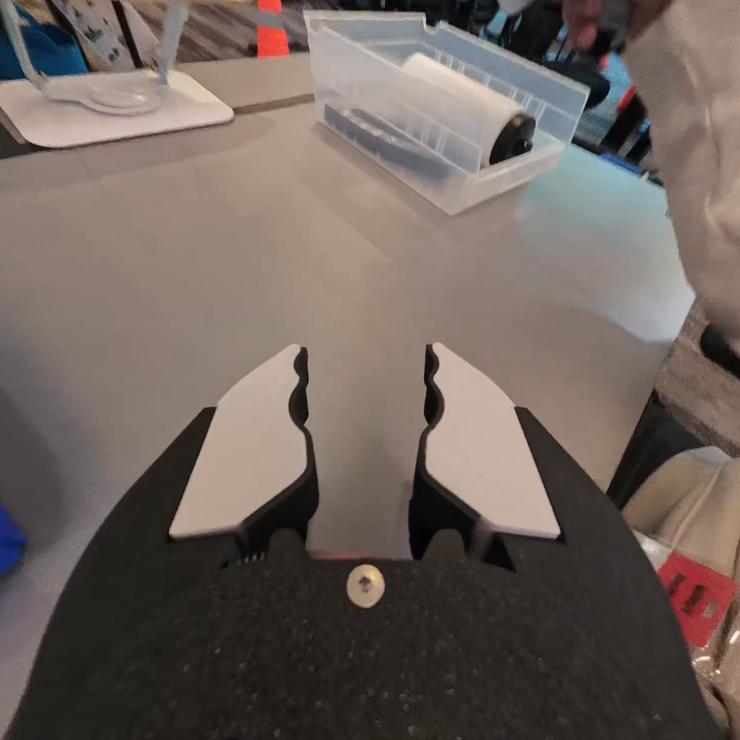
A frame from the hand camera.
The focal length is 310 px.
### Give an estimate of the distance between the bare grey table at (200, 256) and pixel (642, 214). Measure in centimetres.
about 58.0 cm

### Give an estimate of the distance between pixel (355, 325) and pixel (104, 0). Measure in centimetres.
about 242.0 cm

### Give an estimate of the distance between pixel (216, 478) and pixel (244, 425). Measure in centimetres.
about 1.7 cm

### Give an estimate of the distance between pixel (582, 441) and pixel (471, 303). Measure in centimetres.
about 14.5 cm

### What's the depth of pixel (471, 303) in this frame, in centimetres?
about 29.2 cm

